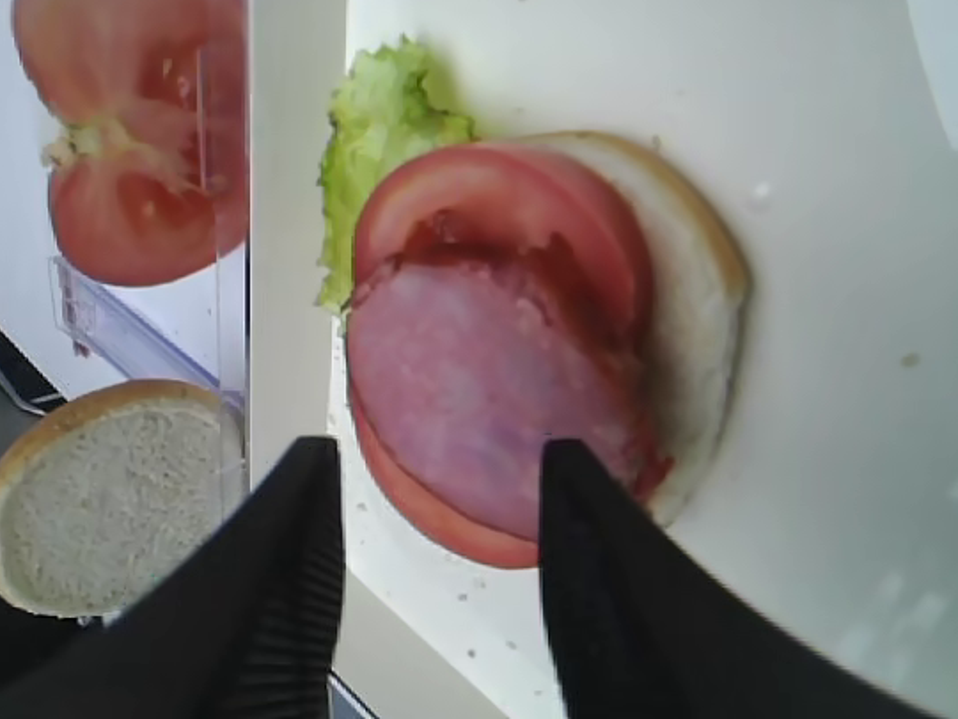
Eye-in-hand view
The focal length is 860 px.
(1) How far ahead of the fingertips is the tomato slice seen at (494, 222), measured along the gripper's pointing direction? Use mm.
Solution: I'd say 53 millimeters.
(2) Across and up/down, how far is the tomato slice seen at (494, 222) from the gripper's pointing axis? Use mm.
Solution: Shift 10 millimeters right and 23 millimeters up.
